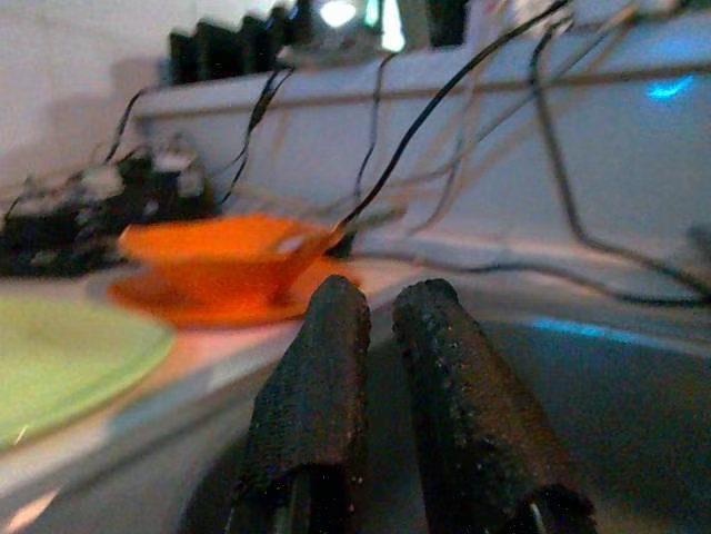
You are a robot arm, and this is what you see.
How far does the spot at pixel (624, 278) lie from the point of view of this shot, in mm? around 411 mm
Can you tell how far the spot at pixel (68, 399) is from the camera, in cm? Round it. around 24 cm
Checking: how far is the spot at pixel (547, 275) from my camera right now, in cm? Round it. around 46 cm
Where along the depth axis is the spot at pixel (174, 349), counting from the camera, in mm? around 316 mm
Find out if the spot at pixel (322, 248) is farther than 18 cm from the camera yep
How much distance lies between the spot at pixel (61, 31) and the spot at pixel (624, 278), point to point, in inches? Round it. around 36 in
